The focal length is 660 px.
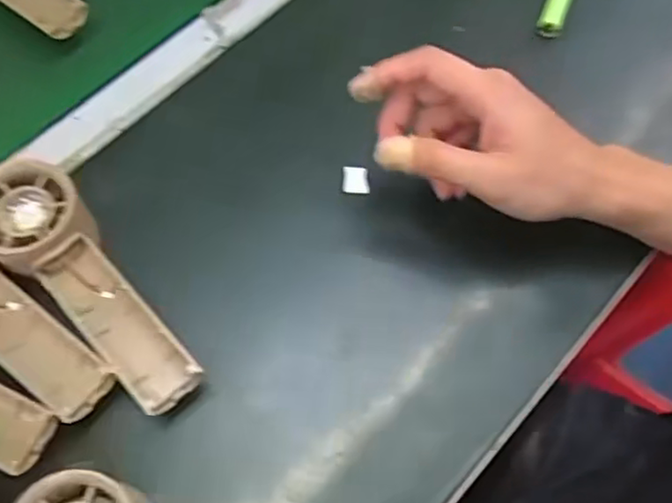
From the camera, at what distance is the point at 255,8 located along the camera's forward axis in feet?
1.594

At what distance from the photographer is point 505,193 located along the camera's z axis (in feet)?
1.120

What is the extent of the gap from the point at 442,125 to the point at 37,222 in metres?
0.233

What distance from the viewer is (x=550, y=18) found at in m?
0.488

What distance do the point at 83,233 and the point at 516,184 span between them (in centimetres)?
23.5

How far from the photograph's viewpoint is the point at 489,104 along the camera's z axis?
339 millimetres

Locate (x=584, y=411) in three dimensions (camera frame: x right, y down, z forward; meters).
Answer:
(0.204, 0.131, 0.547)

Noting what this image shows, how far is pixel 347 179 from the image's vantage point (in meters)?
0.419

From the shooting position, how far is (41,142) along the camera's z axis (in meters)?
0.440

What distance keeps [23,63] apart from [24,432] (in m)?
0.364

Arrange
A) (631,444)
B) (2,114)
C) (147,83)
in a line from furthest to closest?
(2,114), (631,444), (147,83)

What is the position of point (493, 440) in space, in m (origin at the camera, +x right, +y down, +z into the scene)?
(0.084, 0.101, 0.355)

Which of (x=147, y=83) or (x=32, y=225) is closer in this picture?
(x=32, y=225)

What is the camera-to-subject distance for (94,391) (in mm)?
338

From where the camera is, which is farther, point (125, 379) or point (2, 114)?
point (2, 114)

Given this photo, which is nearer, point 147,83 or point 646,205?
point 646,205

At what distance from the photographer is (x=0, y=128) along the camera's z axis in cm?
61.0

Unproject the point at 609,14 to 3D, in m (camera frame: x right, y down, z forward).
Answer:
(0.203, -0.176, 0.494)

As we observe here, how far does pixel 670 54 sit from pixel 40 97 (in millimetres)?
526

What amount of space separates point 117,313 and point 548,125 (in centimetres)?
25.0

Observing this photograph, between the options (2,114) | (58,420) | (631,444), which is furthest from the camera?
(2,114)

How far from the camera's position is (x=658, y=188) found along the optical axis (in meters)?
0.359
